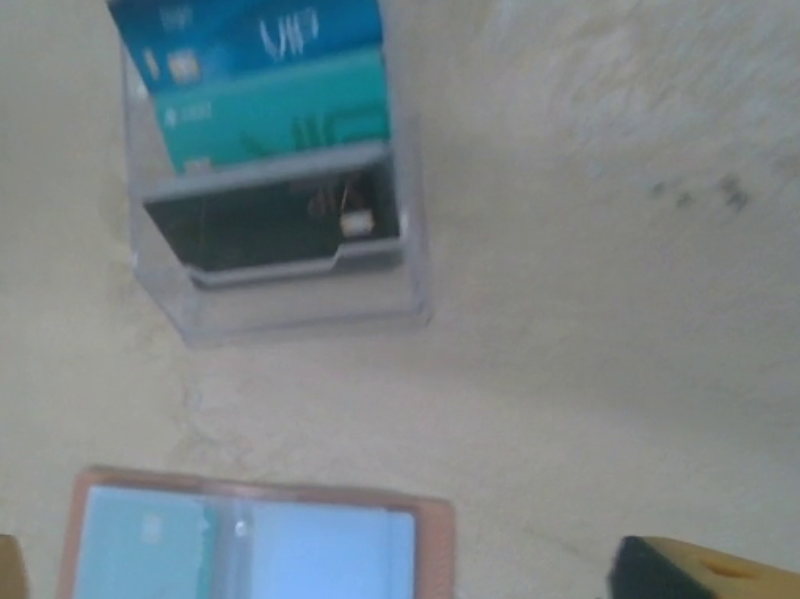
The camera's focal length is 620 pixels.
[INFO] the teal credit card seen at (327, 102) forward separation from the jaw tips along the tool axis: 16.2 centimeters
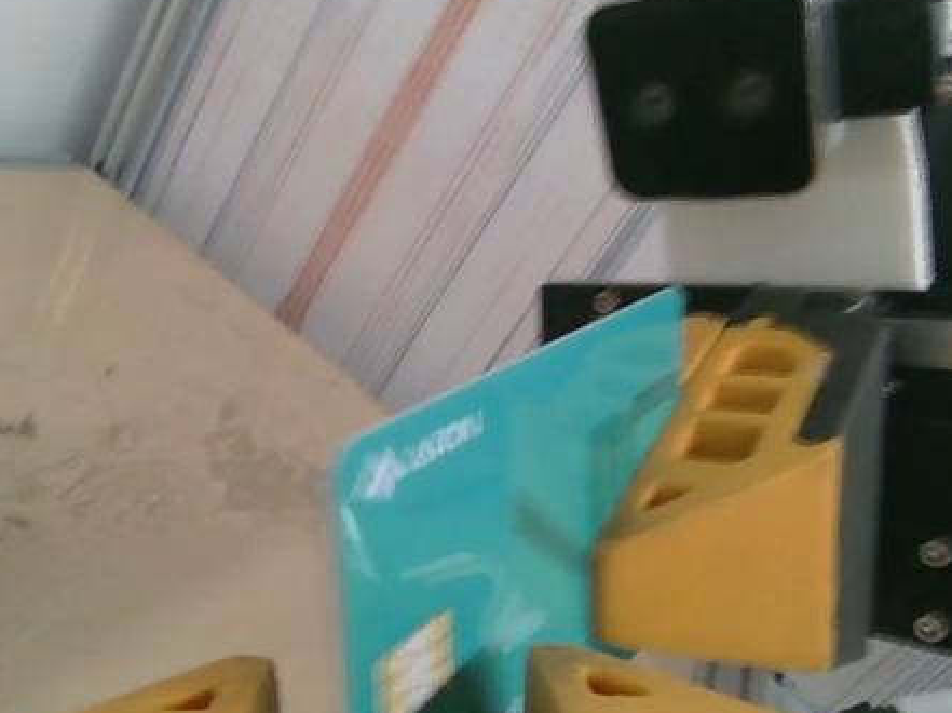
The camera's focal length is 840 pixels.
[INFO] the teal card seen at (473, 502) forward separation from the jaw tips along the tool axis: 0.7 centimeters
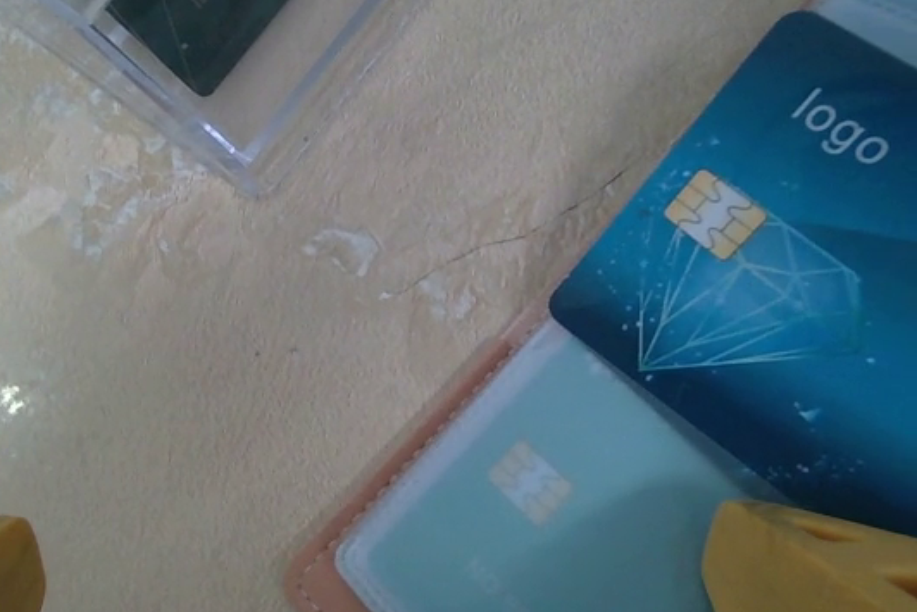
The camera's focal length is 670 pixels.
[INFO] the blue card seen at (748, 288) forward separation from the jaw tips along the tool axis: 1.4 centimeters
